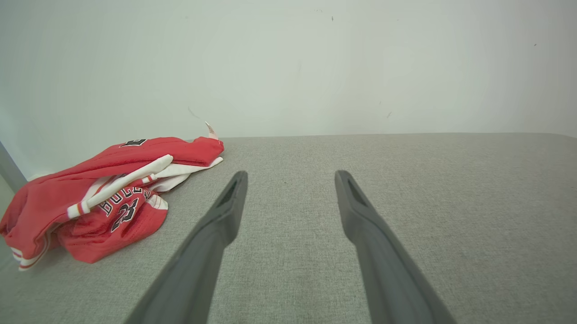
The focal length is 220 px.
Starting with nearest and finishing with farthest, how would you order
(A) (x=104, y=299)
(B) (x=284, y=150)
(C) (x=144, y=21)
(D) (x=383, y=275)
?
(D) (x=383, y=275) → (A) (x=104, y=299) → (B) (x=284, y=150) → (C) (x=144, y=21)

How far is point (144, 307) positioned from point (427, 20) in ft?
2.31

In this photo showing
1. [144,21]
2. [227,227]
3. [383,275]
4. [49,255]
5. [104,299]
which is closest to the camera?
[383,275]

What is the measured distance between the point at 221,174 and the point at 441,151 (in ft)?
1.20

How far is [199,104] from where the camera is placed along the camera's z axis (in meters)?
0.61

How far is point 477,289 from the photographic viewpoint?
172 millimetres

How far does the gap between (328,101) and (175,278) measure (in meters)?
0.59

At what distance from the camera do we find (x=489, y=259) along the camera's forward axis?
19.3cm

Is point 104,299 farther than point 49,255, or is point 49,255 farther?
point 49,255

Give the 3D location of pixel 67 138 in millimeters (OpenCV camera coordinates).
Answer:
(-677, -54, 656)

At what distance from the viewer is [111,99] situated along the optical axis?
0.61 metres

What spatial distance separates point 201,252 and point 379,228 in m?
0.06

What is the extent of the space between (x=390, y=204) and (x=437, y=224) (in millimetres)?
50

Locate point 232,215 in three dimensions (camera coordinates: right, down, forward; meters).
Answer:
(-0.020, 0.023, 0.083)

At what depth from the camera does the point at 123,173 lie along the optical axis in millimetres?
281

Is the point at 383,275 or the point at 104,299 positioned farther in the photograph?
the point at 104,299

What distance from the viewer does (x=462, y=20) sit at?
0.51 meters

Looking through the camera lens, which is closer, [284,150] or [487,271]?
[487,271]

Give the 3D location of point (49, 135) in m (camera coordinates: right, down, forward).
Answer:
(-0.737, -0.064, 0.652)

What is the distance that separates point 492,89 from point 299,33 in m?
0.55

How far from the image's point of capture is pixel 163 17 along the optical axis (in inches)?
20.62

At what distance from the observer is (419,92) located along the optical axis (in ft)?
1.94

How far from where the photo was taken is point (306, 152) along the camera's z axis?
0.38m
